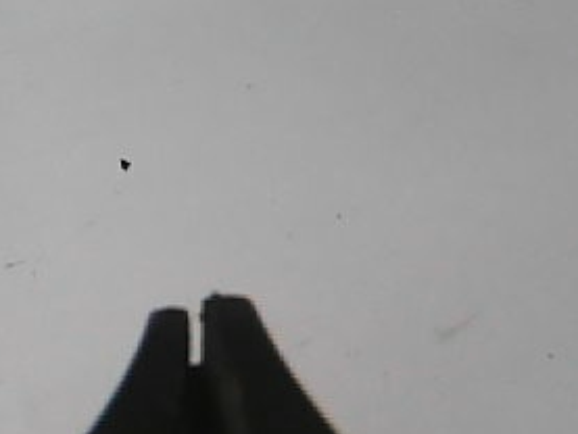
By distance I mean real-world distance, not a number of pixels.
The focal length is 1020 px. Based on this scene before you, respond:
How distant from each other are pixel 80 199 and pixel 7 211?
2.9 cm

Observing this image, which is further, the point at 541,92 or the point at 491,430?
the point at 541,92

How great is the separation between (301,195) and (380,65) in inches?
2.70

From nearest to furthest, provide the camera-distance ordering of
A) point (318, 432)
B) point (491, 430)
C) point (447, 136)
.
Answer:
point (318, 432)
point (491, 430)
point (447, 136)

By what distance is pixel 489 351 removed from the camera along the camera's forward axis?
0.363m

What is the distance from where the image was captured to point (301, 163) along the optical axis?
0.400m

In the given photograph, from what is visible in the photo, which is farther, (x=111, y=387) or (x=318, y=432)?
(x=111, y=387)

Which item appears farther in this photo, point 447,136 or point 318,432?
point 447,136

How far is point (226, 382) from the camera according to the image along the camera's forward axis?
0.095 metres

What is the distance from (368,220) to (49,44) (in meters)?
0.157

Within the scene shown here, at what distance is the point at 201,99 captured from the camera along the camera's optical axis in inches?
16.32

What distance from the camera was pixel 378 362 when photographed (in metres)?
0.362

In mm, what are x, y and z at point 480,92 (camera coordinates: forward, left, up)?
(414, -76, 50)

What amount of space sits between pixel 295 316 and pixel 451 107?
10.8 centimetres

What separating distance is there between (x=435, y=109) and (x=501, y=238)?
0.197 ft

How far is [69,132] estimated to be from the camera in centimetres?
40.9

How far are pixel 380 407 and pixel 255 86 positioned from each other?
0.453ft

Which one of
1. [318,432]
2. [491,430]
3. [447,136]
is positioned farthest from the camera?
[447,136]

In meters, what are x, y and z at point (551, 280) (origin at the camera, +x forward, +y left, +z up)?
(0.375, -0.091, -0.021)

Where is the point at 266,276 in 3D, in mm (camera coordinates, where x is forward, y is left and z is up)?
(378, 8, -21)

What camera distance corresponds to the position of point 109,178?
398mm

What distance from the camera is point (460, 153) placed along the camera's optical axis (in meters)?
0.401

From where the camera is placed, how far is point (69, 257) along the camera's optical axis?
383 millimetres
